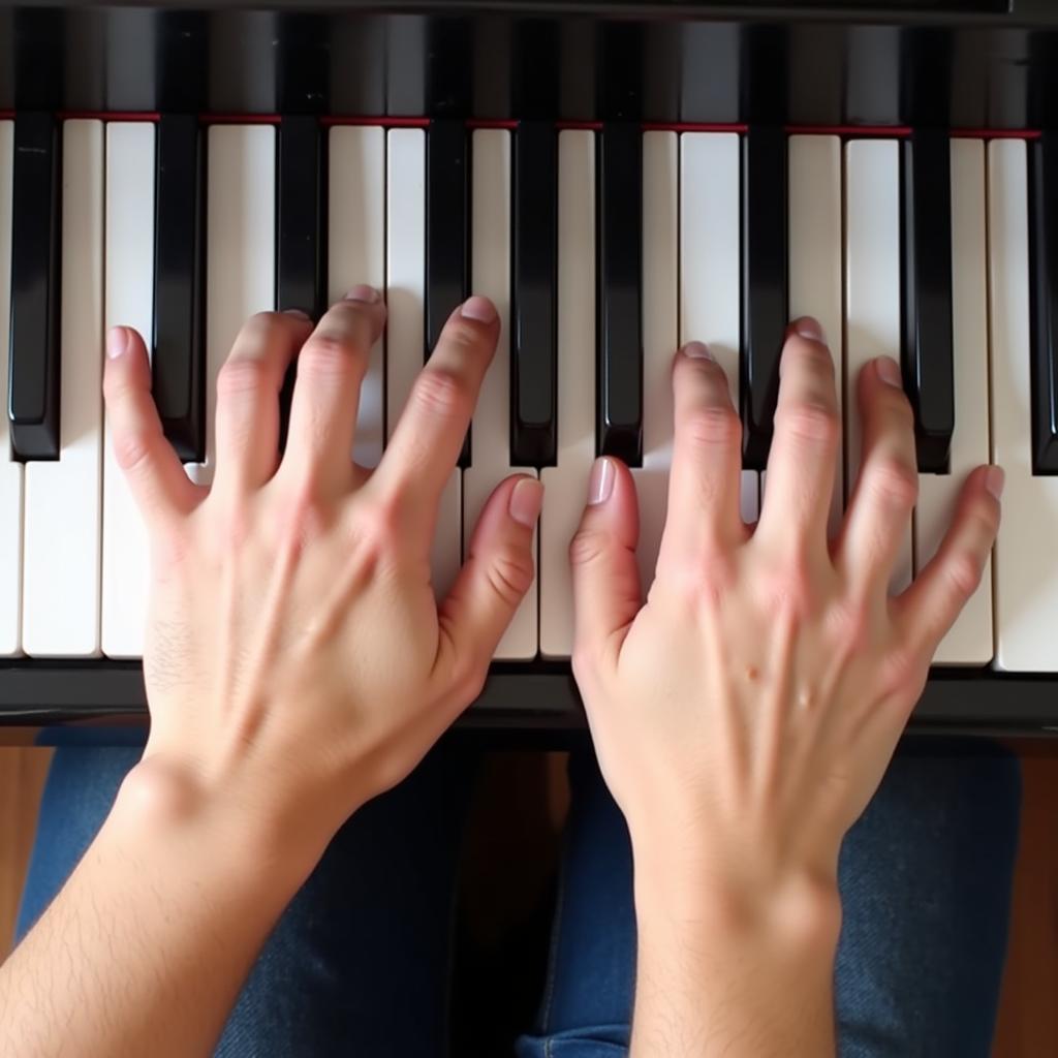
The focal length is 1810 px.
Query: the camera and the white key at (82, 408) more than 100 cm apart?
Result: nope
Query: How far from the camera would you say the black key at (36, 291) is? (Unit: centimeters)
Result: about 50.7 cm
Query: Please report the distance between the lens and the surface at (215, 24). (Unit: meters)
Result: about 0.472 m
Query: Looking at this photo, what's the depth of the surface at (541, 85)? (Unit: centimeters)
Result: about 49.8 cm
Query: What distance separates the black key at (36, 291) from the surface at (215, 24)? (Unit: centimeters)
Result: about 9.3 cm
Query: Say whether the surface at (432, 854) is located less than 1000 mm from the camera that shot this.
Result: yep
